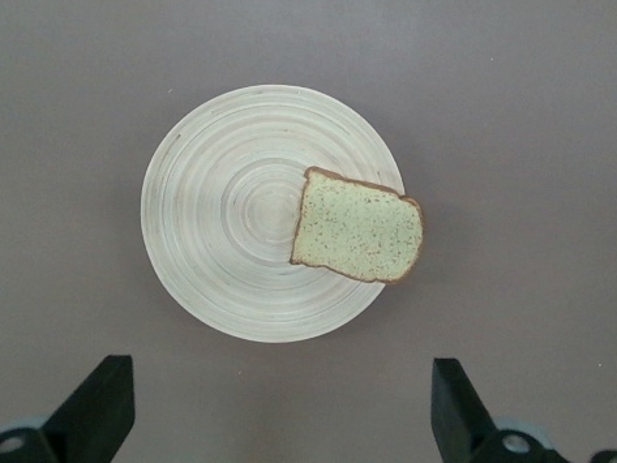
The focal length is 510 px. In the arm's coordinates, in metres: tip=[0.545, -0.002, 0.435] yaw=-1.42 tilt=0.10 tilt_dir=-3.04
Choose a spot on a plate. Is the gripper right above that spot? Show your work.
Plate: at (225, 178)
Going straight down, the gripper lands at: (309, 161)
Gap right in the image ~ -0.099 m
Gap up in the image ~ -0.017 m
Image right, in the arm's axes = (cos(yaw), sin(yaw)) = (cos(-1.42), sin(-1.42)) = (0.150, -0.989)
Image up, in the arm's axes = (-sin(yaw), cos(yaw)) = (0.989, 0.150)
Move = gap right * image right + gap up * image up = -0.099 * (0.150, -0.989) + (-0.017) * (0.989, 0.150) = (-0.032, 0.095) m
Target = tip + move = (0.545, -0.002) + (-0.032, 0.095) = (0.513, 0.093) m
Length of the move = sqrt((-0.032)**2 + 0.095**2) = 0.100 m
Lined up (within 0.02 m)? 0.100 >= 0.02, so no
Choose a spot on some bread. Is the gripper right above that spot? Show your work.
Bread: at (360, 230)
Going straight down, the gripper lands at: (309, 161)
Gap right in the image ~ 0.056 m
Gap up in the image ~ -0.072 m
Image right, in the arm's axes = (cos(yaw), sin(yaw)) = (cos(-1.42), sin(-1.42)) = (0.150, -0.989)
Image up, in the arm's axes = (-sin(yaw), cos(yaw)) = (0.989, 0.150)
Move = gap right * image right + gap up * image up = 0.056 * (0.150, -0.989) + (-0.072) * (0.989, 0.150) = (-0.063, -0.066) m
Target = tip + move = (0.545, -0.002) + (-0.063, -0.066) = (0.482, -0.068) m
Length of the move = sqrt((-0.063)**2 + (-0.066)**2) = 0.091 m
Lined up (within 0.02 m)? 0.091 >= 0.02, so no
